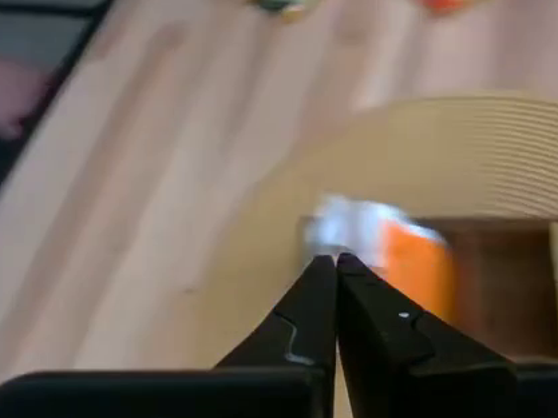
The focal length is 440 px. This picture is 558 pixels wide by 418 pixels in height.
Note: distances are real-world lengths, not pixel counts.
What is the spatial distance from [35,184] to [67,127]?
2.32 inches

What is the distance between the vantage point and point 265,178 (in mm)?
327

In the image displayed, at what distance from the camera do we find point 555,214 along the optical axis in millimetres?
267

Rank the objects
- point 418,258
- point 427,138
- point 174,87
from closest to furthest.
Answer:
point 418,258
point 427,138
point 174,87

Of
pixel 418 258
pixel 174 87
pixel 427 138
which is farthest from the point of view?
pixel 174 87

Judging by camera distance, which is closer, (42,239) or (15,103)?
(42,239)

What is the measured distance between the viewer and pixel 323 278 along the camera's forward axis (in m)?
0.090

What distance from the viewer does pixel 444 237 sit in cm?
23.7

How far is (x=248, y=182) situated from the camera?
1.080 ft

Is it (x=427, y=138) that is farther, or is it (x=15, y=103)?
(x=15, y=103)

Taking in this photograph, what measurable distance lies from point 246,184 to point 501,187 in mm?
177

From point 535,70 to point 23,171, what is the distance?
42.4cm

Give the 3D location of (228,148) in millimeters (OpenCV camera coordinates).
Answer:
(-39, -47, 347)

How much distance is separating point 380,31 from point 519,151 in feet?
0.508

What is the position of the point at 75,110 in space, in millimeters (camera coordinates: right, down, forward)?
(-184, -90, 405)

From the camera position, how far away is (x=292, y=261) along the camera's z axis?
0.296 m

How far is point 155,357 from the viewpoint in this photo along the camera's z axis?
28.8 cm

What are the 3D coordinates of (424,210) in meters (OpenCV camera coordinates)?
(0.098, 0.001, 0.288)

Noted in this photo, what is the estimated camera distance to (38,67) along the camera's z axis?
1.455 feet

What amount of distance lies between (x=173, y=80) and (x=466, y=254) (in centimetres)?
28.7

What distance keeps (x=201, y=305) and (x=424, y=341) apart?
248 mm

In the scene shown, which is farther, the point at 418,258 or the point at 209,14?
the point at 209,14

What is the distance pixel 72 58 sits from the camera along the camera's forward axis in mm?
438
